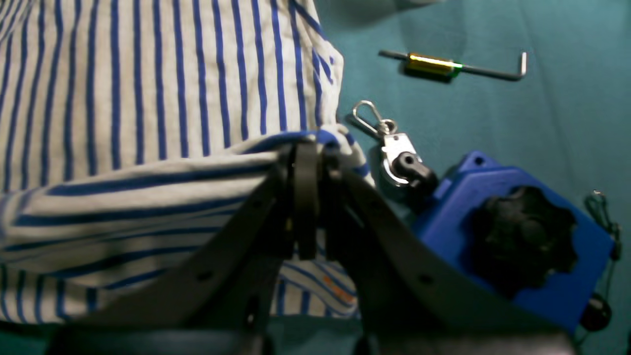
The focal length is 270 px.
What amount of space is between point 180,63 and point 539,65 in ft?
1.149

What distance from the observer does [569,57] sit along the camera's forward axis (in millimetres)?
280

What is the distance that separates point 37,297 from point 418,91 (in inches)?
12.92

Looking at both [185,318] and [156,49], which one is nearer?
[185,318]

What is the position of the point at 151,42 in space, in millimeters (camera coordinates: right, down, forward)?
(-146, -121, 239)

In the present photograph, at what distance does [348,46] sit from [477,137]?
148mm

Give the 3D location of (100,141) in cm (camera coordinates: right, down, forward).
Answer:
(-17.3, -2.9, 21.5)

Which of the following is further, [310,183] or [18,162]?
[18,162]

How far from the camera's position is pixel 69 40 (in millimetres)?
232

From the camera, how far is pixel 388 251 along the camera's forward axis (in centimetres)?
6.3

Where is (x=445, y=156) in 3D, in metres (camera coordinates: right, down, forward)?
(0.116, -0.019, 0.241)

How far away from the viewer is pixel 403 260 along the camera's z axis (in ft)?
0.197

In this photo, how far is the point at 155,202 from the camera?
0.466ft

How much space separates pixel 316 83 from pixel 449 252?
173 mm

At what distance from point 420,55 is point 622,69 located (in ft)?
0.771

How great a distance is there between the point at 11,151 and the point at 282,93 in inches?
8.58

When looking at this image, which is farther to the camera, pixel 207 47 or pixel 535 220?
pixel 207 47

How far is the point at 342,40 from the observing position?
0.847 ft

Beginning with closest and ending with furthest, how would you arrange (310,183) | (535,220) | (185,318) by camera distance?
(185,318) < (310,183) < (535,220)

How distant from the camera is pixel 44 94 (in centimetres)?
21.9

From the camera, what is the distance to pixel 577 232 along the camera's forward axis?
19.4 cm

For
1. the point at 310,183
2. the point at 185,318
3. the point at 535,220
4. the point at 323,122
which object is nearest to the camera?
the point at 185,318

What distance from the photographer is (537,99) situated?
0.264 m
